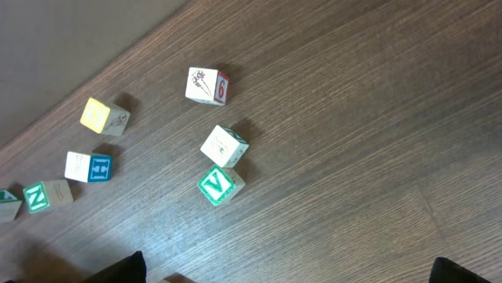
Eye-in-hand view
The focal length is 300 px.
Turned a quarter turn clockwise, would the green-lettered cube near (x=221, y=183) sit above the yellow cube near (x=105, y=117) in the picture?
A. no
B. yes

A

If this photo were flipped top-to-bottom, would the yellow cube near (x=105, y=117) be to the left or right of the white cube near (x=206, y=86)?
A. right
B. left

B

From the camera's point of view, which way should the gripper move to reach the white cube near (x=206, y=86), left or right?
A. left
B. right

A

